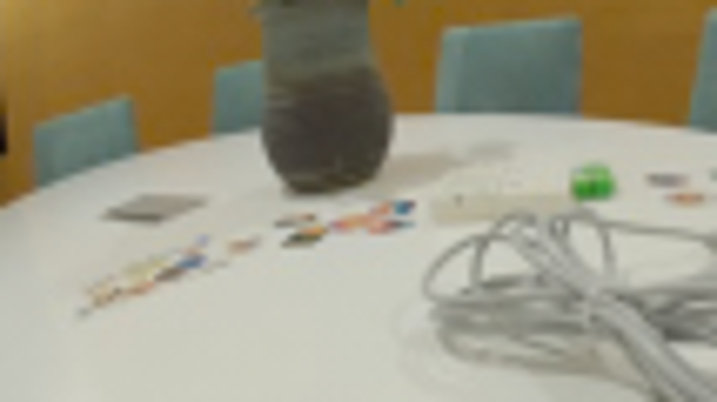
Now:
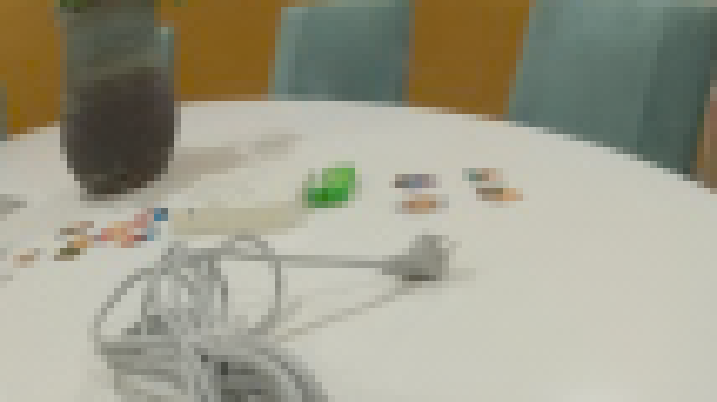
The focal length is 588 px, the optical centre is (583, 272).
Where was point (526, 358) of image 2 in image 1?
out of view
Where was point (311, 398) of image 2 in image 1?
out of view
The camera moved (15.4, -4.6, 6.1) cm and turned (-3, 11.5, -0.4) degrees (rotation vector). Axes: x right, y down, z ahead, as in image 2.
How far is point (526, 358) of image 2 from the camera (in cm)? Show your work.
In image 1: out of view, so can't triangulate
Estimated depth ≈ 36.3 cm
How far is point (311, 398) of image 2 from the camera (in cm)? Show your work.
In image 1: out of view, so can't triangulate
Estimated depth ≈ 21.9 cm
